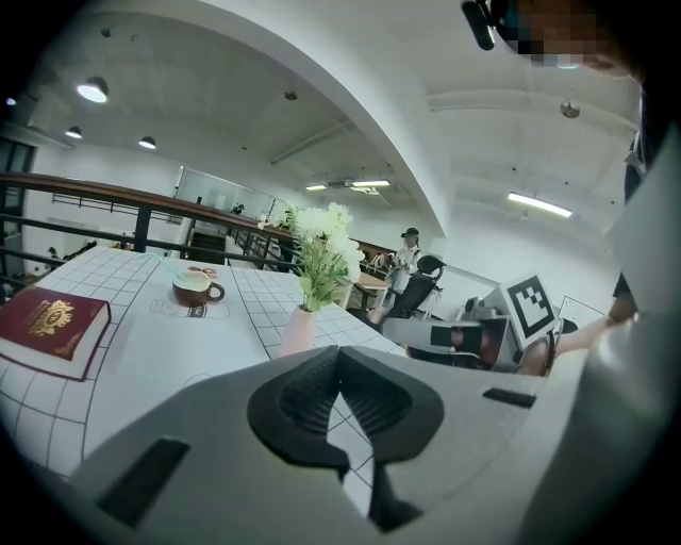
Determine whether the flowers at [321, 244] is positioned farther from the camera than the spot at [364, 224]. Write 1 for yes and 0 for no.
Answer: 0
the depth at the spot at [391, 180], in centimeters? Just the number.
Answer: 384.9
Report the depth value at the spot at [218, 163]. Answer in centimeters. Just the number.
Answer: 362.9
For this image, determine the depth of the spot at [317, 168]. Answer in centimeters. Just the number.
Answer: 471.1
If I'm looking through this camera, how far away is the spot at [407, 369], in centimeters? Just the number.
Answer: 6.9
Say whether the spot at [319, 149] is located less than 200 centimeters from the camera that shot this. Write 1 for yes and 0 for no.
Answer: 0
